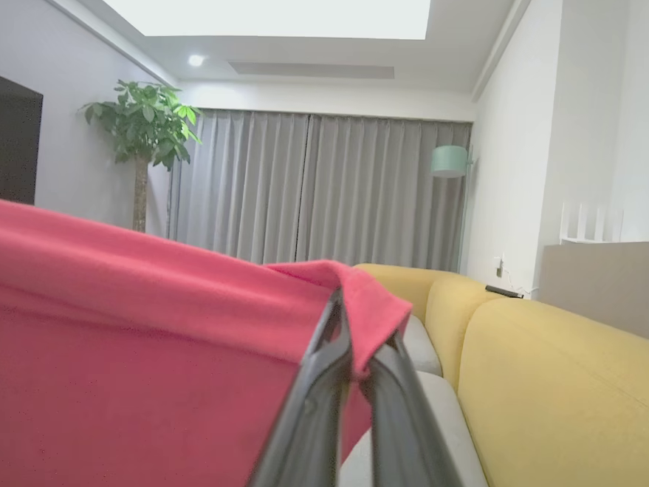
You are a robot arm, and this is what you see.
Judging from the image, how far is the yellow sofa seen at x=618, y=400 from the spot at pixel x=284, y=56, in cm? 341.2 cm
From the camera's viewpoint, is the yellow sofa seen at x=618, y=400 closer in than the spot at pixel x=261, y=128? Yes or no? yes
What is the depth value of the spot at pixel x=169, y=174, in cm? 390.8 cm
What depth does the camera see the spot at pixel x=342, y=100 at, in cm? 355.5 cm
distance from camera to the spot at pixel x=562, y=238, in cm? 139.8 cm
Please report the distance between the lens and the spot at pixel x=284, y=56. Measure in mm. 3238 mm
